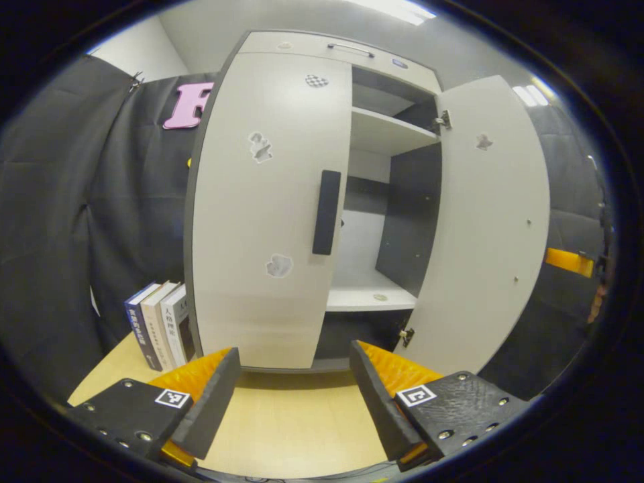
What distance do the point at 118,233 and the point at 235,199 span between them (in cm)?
79.0

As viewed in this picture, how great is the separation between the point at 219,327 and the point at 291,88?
22.52 inches

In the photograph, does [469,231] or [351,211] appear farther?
[351,211]

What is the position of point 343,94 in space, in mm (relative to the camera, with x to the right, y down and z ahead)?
(56, -336, 335)

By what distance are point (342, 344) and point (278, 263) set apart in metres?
0.412

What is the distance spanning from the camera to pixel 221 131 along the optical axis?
0.301 meters

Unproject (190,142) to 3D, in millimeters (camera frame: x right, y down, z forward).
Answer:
(-536, -484, 686)

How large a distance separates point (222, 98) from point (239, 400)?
2.636 feet

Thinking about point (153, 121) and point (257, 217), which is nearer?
point (257, 217)

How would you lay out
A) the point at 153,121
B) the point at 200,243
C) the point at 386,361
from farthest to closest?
1. the point at 153,121
2. the point at 200,243
3. the point at 386,361

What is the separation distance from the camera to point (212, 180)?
0.318m

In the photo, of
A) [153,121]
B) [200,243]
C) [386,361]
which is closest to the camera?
[386,361]

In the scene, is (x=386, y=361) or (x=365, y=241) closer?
(x=386, y=361)

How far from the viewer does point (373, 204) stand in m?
0.710

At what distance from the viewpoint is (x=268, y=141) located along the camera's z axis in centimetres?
32.7

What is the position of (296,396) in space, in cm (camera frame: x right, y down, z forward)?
(-5.0, 49.5, 44.9)

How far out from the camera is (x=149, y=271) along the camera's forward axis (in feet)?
2.331

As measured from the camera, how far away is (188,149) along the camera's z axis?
68.9cm

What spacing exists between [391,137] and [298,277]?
0.471 metres

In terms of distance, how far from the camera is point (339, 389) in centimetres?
50.0

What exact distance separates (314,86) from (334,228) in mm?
327

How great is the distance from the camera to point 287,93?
31.2 centimetres

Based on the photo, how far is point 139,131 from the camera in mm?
582
